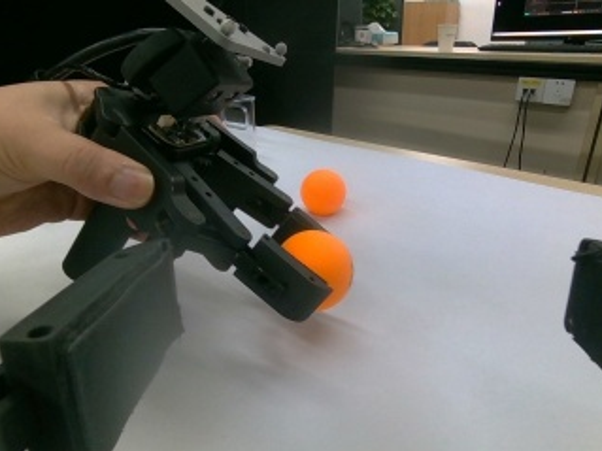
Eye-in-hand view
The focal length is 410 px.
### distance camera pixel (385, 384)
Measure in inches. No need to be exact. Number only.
7

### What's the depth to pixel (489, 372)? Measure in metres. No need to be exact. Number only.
0.19

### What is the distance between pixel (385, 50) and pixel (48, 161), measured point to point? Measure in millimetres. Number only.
1717

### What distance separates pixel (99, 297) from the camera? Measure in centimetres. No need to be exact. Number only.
7

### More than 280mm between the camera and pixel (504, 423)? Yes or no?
no

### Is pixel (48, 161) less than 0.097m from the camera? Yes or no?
no

